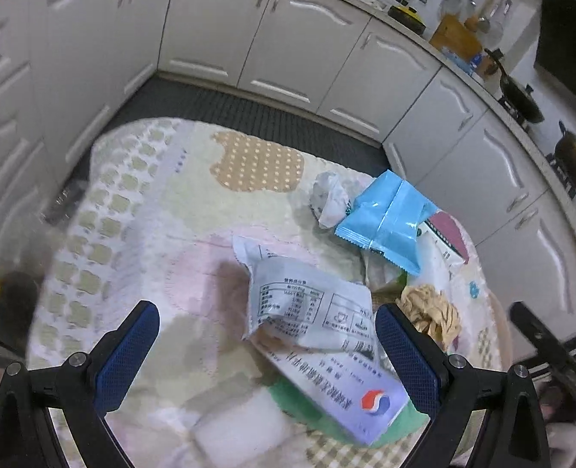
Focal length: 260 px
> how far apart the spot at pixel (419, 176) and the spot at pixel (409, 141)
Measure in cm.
24.3cm.
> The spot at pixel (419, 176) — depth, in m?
1.170m.
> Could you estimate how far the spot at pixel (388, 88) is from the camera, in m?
1.203m.
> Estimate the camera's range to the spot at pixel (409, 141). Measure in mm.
1272mm.
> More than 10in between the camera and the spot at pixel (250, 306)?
Nope.
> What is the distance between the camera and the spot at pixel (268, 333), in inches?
6.1in.
